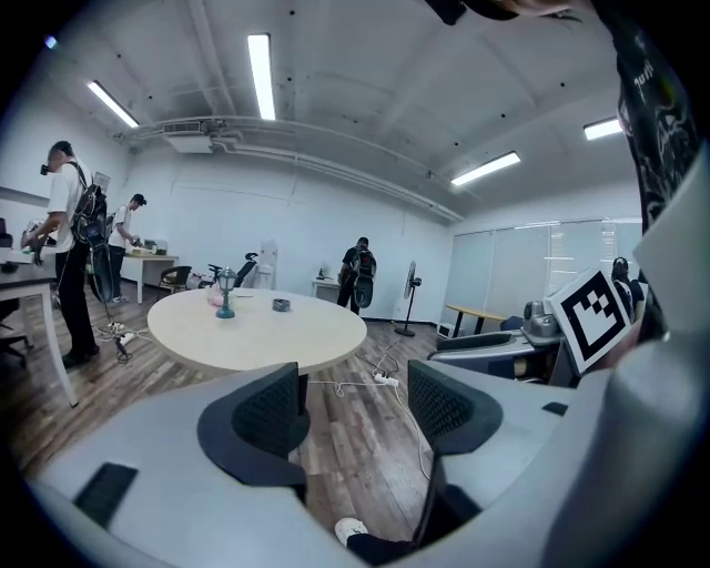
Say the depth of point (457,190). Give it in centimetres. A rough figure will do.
339

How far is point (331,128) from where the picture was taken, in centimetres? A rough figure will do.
267

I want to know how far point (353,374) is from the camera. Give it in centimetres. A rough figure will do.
160

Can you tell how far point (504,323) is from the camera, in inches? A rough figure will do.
82

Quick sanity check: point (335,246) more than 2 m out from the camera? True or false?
true

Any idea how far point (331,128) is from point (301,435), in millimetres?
4495

